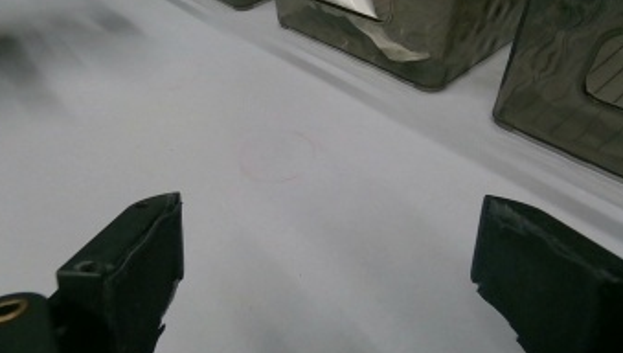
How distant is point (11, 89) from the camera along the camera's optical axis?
28.2 cm

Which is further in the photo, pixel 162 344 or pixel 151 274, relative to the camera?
pixel 162 344

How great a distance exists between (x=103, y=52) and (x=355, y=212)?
254 millimetres

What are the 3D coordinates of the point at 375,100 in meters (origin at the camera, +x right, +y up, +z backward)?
(0.036, 0.044, -0.232)

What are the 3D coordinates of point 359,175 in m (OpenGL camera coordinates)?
(0.022, 0.000, -0.192)

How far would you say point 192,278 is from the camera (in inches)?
6.30

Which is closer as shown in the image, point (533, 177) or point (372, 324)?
point (372, 324)

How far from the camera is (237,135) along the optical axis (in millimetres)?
221

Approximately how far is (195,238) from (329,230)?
2.34 inches

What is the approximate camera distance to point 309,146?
20.9 centimetres

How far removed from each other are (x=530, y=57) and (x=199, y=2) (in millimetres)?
284

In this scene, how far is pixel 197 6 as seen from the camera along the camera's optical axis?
35.3 cm

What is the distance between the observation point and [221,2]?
1.155ft

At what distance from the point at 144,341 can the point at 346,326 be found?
86 mm

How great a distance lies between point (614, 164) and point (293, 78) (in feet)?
0.563

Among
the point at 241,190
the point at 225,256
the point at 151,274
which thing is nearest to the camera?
the point at 151,274

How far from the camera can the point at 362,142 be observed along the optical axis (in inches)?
8.21

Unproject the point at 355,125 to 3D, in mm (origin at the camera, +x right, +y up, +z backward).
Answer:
(23, 27, -218)

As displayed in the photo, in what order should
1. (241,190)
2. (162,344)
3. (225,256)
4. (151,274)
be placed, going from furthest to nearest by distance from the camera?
(241,190)
(225,256)
(162,344)
(151,274)

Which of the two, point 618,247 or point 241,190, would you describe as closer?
point 618,247

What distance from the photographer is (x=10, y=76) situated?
11.65 inches

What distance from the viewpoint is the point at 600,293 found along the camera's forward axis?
6.5 cm

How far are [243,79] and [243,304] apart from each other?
158mm
